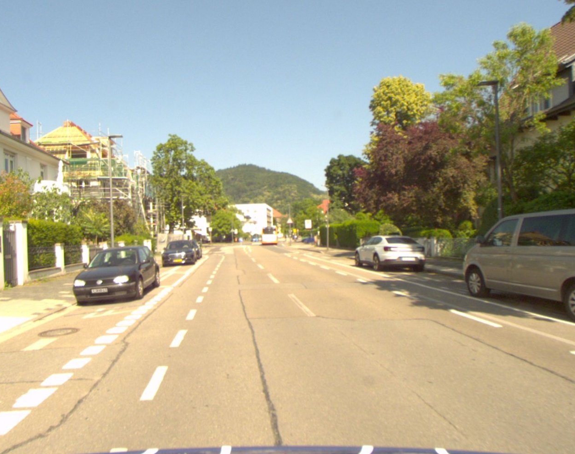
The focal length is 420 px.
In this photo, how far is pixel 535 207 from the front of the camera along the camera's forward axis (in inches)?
649

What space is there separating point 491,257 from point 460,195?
624 inches

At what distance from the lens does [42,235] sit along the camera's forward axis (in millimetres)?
15153

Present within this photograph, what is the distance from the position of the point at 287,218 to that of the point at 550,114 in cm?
4008

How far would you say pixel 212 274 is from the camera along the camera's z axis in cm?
1797

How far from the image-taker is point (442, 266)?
2055 cm

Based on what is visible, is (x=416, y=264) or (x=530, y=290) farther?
(x=416, y=264)

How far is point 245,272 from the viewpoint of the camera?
19.4m

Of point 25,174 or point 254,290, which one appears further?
point 25,174

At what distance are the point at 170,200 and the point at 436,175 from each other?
47.5 metres

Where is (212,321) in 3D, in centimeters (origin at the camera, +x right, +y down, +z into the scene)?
(-157, 188, 813)

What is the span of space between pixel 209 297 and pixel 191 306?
1.47 meters

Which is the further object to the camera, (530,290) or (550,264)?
(530,290)

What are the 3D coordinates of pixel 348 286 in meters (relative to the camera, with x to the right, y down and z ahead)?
(1.83, 1.95, 13.94)

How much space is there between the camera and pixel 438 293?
40.7 ft

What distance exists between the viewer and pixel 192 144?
208 ft

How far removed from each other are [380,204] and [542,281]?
19099 mm

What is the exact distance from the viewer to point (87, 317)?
30.0 ft

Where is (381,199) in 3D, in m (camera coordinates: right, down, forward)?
(5.46, -1.67, 26.93)

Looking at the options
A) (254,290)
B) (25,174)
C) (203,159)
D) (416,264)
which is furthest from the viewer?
(203,159)

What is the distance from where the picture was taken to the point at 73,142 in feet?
138

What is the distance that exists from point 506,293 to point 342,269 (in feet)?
37.7

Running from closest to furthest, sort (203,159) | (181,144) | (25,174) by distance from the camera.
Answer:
(25,174), (181,144), (203,159)
